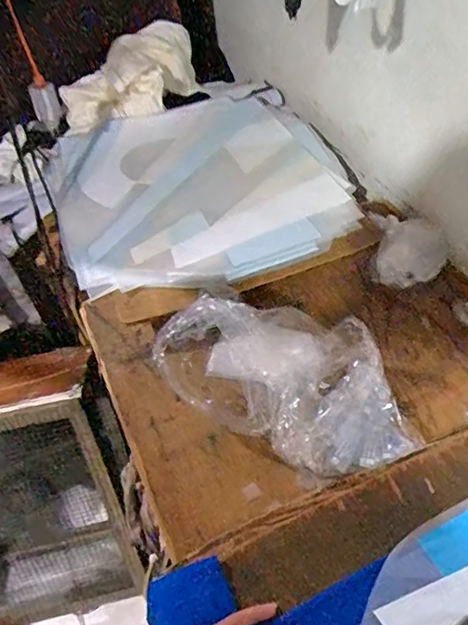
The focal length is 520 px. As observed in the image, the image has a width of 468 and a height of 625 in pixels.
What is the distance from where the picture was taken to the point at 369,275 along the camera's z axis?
32.81 inches

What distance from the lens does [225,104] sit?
1220mm

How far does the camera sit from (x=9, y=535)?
1.317m

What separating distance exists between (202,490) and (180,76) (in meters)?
0.932

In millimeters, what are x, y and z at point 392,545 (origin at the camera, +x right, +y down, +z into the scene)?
(176, 258, 556)

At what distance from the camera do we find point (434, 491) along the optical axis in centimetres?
59.5

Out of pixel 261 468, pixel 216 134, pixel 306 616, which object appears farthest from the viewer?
pixel 216 134

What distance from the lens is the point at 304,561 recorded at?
56.1cm

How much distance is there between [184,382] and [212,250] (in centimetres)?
23.0

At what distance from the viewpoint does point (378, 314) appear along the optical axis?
32.23 inches

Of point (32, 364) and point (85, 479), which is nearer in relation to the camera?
point (32, 364)

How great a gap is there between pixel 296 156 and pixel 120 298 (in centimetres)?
48.0

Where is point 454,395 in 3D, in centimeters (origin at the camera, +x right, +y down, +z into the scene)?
(31.3, 11.8, 72.0)

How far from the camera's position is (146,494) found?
2.228 ft

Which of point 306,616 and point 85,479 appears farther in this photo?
point 85,479

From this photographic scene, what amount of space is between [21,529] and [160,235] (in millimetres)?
919

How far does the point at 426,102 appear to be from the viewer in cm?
85.3

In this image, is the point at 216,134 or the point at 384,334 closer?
the point at 384,334

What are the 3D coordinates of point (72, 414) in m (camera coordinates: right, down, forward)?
(-0.312, 0.198, 0.999)

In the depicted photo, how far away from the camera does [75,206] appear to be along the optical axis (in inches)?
39.66

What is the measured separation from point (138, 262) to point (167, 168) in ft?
1.039

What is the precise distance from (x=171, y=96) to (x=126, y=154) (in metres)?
0.189

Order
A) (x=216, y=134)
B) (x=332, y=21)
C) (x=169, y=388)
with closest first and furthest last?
(x=169, y=388) → (x=332, y=21) → (x=216, y=134)
